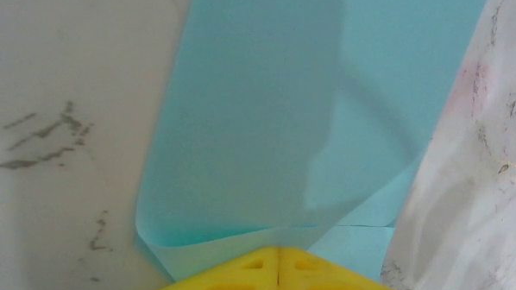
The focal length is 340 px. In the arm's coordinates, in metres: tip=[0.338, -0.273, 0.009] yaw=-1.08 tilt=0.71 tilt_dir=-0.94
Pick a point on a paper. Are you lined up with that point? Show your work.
Paper: at (317, 62)
Going straight down, the gripper lands at: (278, 265)
Offset right in the picture: about 0.011 m
Offset up in the picture: about 0.054 m
Picture right, in the arm's axes = (cos(yaw), sin(yaw)) = (cos(-1.08), sin(-1.08)) = (0.471, -0.882)
Picture up, in the arm's axes = (-sin(yaw), cos(yaw)) = (0.882, 0.471)
Move = offset right * picture right + offset up * picture up = 0.011 * (0.471, -0.882) + 0.054 * (0.882, 0.471) = (0.053, 0.016) m
New position = tip + move = (0.338, -0.273) + (0.053, 0.016) = (0.391, -0.257) m
Length of the move = sqrt(0.053^2 + 0.016^2) = 0.055 m
Lined up (within 0.02 m)? 0.055 >= 0.02, so no
